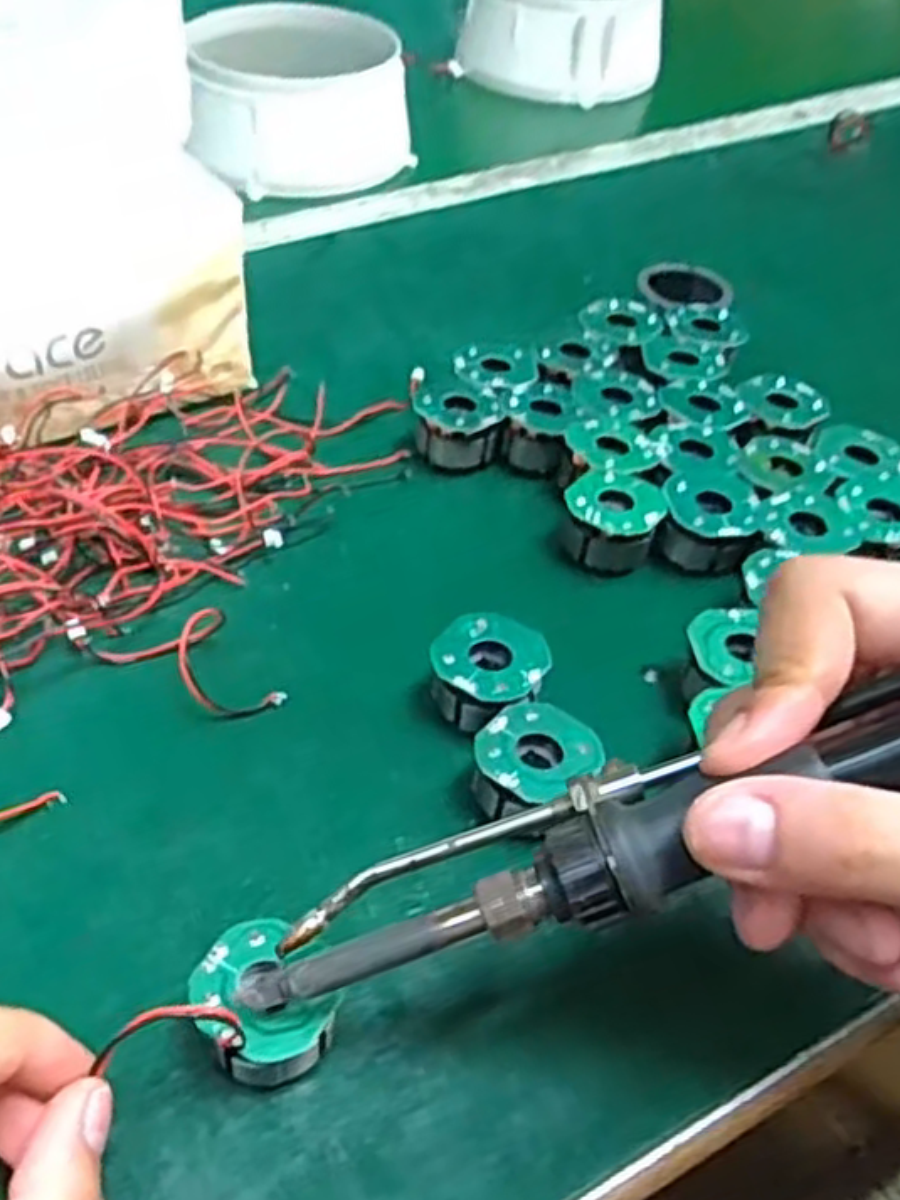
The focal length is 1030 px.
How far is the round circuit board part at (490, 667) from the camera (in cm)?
29.5
